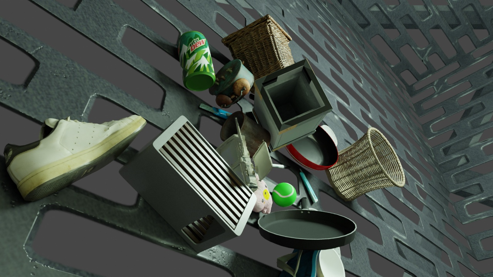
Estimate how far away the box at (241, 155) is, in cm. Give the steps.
Edge pixels: (220, 145), (263, 181)
Actual span parallel to the image plane: about 12.8 cm
Span in pixels = sqrt((263 - 220)^2 + (181 - 145)^2) = 56 px
Focal length: about 350 px
Depth = focal length * actual span / span in pixels = 350 * 12.8 / 56 = 80.0 cm
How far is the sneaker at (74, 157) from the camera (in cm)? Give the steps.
Edge pixels: (15, 183), (142, 117)
Actual span parallel to the image plane: about 23.8 cm
Span in pixels = sqrt((142 - 15)^2 + (183 - 117)^2) = 143 px
Depth = focal length * actual span / span in pixels = 350 * 23.8 / 143 = 58.3 cm
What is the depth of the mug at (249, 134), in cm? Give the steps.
Edge pixels: (227, 118), (268, 145)
Actual span parallel to the image plane: about 12.9 cm
Span in pixels = sqrt((268 - 227)^2 + (145 - 118)^2) = 49 px
Depth = focal length * actual span / span in pixels = 350 * 12.9 / 49 = 92.1 cm
